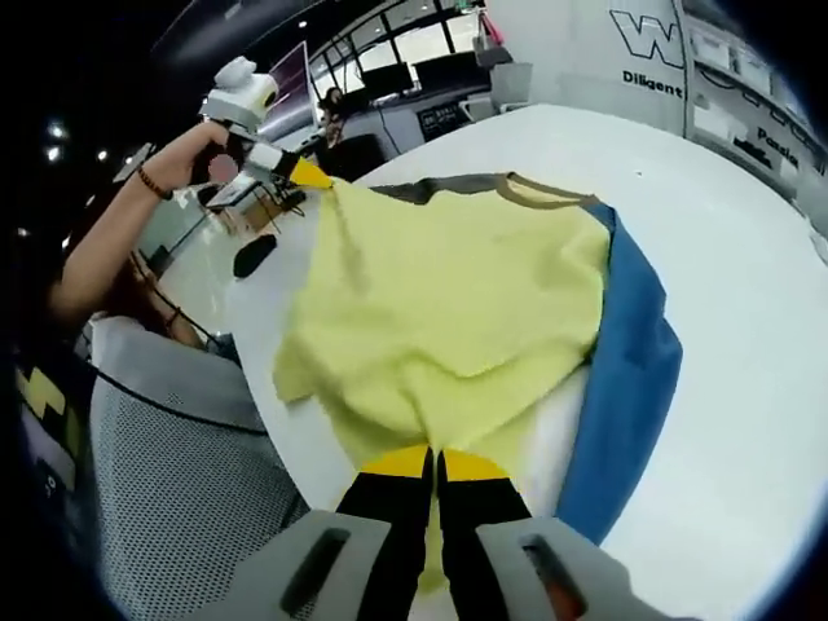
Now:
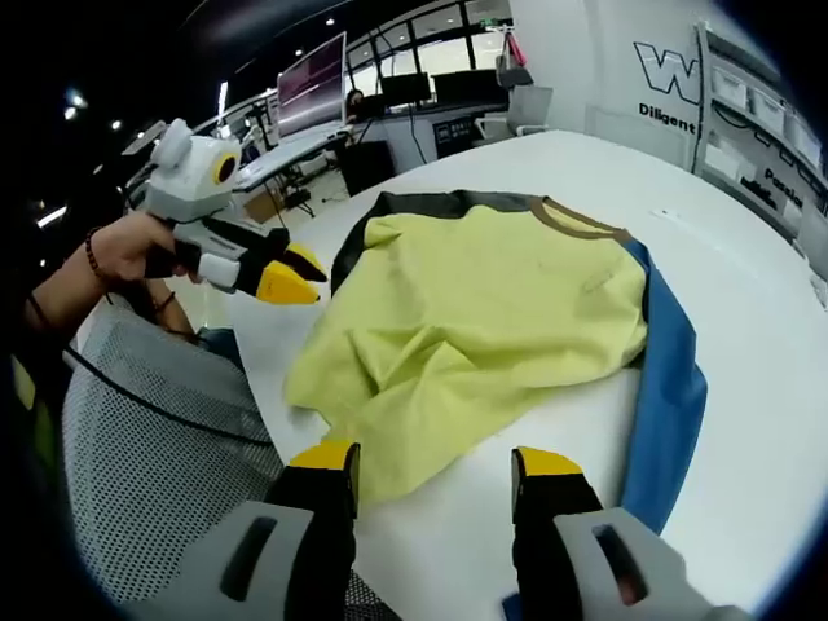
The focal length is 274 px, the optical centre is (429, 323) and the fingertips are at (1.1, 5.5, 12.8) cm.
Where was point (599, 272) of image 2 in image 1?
[559, 239]
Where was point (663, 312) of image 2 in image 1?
[625, 269]
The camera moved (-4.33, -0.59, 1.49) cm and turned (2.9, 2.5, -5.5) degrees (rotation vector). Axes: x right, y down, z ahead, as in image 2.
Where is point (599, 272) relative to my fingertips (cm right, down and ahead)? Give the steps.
Match in image 1: (559, 239)
Lens distortion: too large to triangulate
Depth ≈ 21.7 cm
Right of the camera ≈ 15.9 cm
Down from the camera ≈ -4.7 cm
Offset = (right, down, depth) - fingertips = (15.9, -4.7, 21.7) - (1.1, 5.5, 12.8) = (14.8, -10.2, 8.9) cm
Between the fingers? no
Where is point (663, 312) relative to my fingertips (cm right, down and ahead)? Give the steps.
Match in image 1: (625, 269)
Lens distortion: too large to triangulate
Depth ≈ 16.1 cm
Right of the camera ≈ 18.9 cm
Down from the camera ≈ -0.9 cm
Offset = (right, down, depth) - fingertips = (18.9, -0.9, 16.1) - (1.1, 5.5, 12.8) = (17.8, -6.4, 3.3) cm
Between the fingers? no
